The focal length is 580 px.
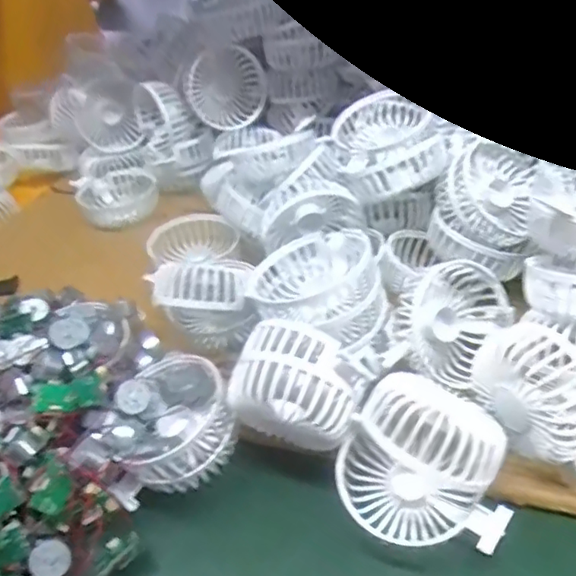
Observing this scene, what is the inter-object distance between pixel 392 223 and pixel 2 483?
372mm

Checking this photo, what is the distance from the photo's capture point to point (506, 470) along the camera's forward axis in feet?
1.269

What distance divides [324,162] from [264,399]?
0.824 feet

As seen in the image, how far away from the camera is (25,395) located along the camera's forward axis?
413 mm

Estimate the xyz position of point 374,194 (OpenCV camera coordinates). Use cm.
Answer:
(7.4, -7.9, 49.9)

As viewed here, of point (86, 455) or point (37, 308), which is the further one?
point (37, 308)

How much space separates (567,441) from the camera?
1.129 feet

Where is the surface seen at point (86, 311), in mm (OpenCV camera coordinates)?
(-179, 21, 518)

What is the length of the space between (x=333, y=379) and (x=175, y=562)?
162 mm

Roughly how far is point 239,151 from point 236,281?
0.255 meters

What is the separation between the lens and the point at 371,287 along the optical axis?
399mm

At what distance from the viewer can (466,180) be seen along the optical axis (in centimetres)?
48.5

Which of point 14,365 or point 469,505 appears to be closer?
point 469,505

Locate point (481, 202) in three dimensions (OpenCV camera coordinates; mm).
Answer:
(158, -70, 477)

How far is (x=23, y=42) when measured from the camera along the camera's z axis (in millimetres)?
1000

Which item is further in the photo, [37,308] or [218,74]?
[218,74]

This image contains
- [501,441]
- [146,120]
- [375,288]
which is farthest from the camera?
[146,120]

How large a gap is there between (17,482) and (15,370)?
0.094 metres

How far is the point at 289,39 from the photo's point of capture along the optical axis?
0.654m

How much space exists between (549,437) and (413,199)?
25.3 centimetres

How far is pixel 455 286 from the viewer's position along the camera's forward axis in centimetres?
43.8

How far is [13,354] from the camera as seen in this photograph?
0.443 meters

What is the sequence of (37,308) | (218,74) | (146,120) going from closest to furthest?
(37,308), (218,74), (146,120)
